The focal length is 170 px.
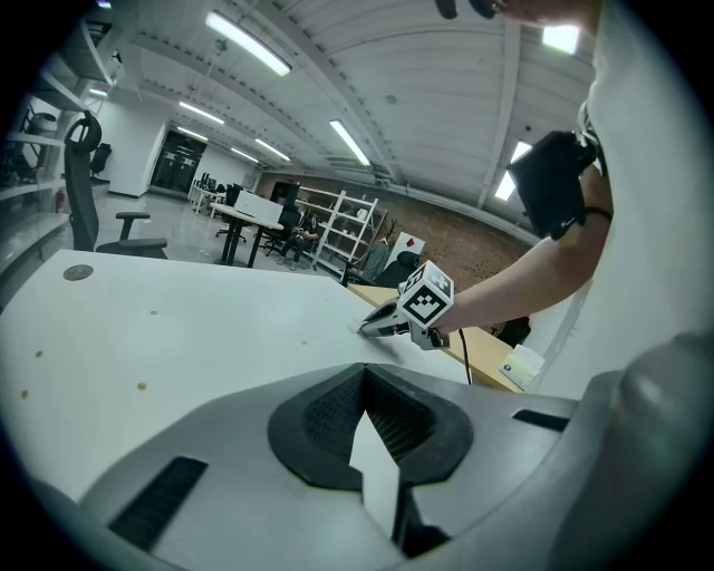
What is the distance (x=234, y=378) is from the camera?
142 millimetres

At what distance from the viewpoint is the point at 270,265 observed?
2.68 metres

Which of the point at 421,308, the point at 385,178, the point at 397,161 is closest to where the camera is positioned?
the point at 421,308

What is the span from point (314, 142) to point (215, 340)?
4.85 m

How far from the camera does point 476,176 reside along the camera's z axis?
2.28 m

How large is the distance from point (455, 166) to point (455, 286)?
230.5 centimetres

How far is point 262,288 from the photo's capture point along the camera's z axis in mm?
353

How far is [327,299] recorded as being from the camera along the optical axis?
0.47 metres

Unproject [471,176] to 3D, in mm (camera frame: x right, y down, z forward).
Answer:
(1951, -1890, 2369)

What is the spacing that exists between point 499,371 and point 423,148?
324.3 cm

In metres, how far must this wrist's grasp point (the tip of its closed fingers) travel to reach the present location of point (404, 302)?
0.16

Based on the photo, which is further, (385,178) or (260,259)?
(385,178)

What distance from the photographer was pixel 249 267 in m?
2.15

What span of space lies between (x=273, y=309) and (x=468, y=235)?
3936 mm

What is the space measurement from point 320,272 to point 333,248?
0.84 metres

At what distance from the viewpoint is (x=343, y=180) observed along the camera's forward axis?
4.54 meters

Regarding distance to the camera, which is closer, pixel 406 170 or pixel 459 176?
pixel 459 176

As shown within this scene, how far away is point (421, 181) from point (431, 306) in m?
4.17

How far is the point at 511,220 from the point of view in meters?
2.80

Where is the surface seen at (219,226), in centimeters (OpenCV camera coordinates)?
(-356.0, -142.2, 338.3)

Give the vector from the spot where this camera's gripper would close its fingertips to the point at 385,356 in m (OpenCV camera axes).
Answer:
(0.041, 0.094, 0.212)

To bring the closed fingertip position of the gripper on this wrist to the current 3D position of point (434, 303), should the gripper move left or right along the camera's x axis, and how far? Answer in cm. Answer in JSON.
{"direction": "right", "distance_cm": 10.5}

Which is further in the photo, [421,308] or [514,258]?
[514,258]

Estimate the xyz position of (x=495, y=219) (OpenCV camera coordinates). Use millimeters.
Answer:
(2629, -1256, 2650)

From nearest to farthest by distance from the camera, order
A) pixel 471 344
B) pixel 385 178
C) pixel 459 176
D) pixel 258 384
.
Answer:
pixel 258 384 → pixel 471 344 → pixel 459 176 → pixel 385 178

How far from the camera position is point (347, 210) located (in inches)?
161.98

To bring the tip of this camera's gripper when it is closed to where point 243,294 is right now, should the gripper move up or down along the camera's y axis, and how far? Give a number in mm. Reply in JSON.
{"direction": "up", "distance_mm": 31}
